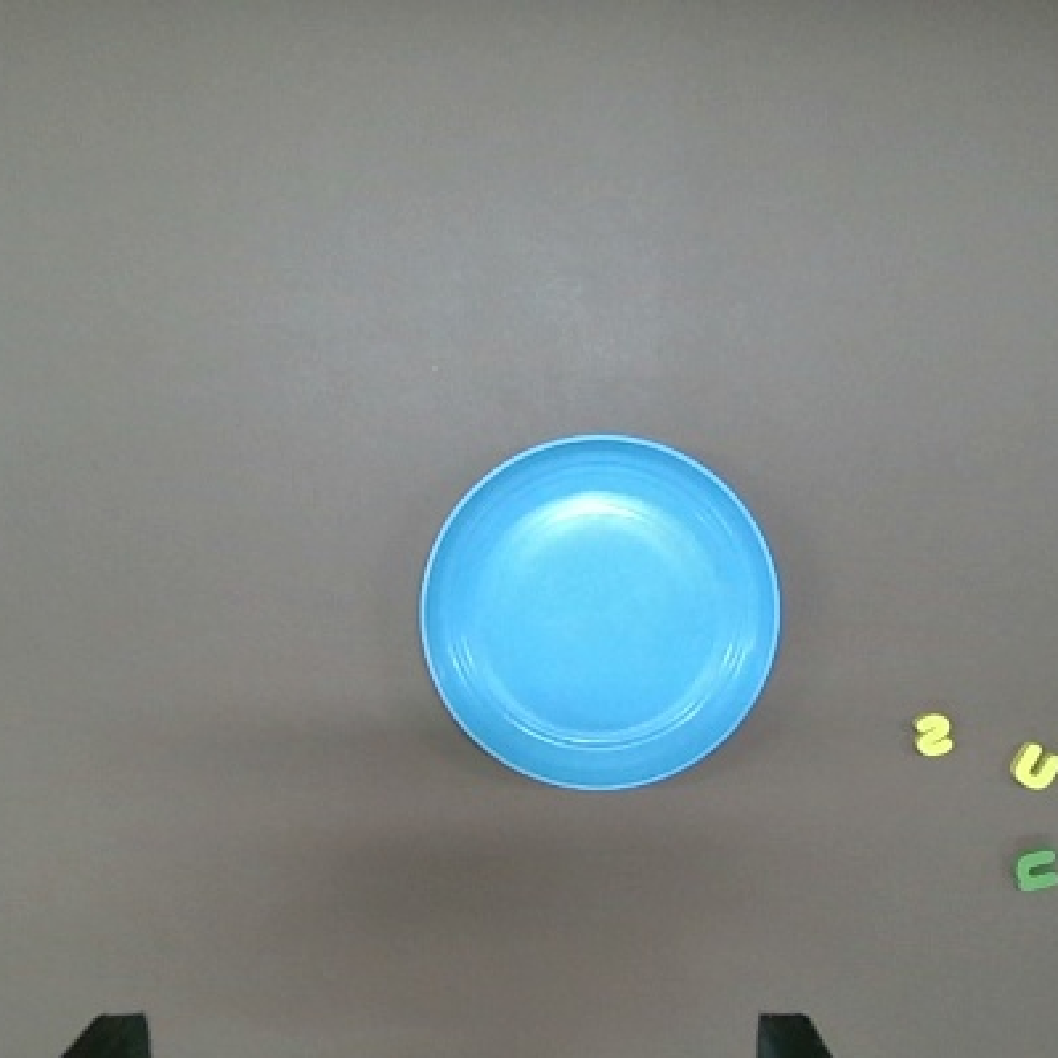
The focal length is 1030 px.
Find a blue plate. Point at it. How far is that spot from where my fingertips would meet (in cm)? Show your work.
Where the fingertips would meet: at (458, 1036), depth ≈ 16.4 cm
Blue plate: at (600, 595), depth ≈ 58.2 cm
Ahead = object depth - fingertip depth = 58.2 - 16.4 = 41.8 cm
Right of the fingertips ≈ 5.4 cm
Down from the fingertips ≈ -9.2 cm
Distance = sqrt(ahead^2 + right^2 + down^2) = sqrt(41.8^2 + 5.4^2 + (-9.2)^2) = 43.1 cm
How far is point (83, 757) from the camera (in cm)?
60.7
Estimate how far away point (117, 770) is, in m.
0.61
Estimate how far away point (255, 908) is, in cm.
62.0
